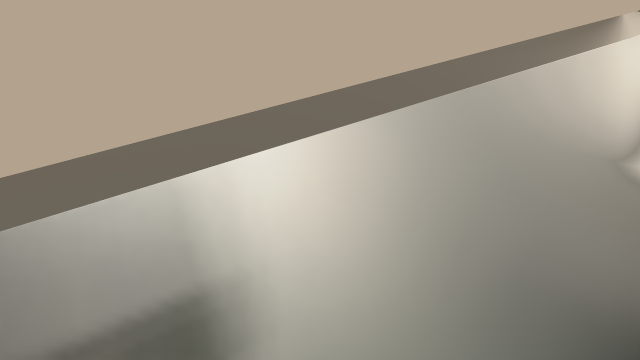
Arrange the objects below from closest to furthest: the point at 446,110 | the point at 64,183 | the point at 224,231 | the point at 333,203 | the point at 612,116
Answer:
the point at 64,183 → the point at 224,231 → the point at 333,203 → the point at 446,110 → the point at 612,116

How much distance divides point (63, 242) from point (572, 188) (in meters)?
1.93

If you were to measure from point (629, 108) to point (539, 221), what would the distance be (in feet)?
2.11

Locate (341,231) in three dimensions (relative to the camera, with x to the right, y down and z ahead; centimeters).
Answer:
(6.1, 14.5, 150.3)

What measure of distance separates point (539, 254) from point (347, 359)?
101.0 centimetres

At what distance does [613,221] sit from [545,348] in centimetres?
69.5

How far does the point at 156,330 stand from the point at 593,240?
2072 millimetres

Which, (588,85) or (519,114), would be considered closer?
(519,114)

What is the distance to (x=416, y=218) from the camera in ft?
5.50

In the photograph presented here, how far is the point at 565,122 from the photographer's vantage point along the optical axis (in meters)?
1.99

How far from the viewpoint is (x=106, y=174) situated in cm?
118.5

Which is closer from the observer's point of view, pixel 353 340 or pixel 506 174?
pixel 353 340

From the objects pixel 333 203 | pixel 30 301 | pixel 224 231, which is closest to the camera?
pixel 30 301

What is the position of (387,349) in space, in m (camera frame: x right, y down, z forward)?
(0.232, 0.582, 1.830)

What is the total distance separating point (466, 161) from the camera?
5.658 ft

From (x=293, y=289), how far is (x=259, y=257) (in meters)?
0.17

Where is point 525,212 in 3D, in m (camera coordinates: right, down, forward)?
(0.790, 0.125, 2.047)

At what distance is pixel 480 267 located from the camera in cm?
199.6

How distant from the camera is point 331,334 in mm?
1631

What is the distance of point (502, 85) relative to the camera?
1697 mm

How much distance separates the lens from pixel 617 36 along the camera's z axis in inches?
82.32

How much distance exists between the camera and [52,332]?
1.11 m

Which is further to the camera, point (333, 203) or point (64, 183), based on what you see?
point (333, 203)
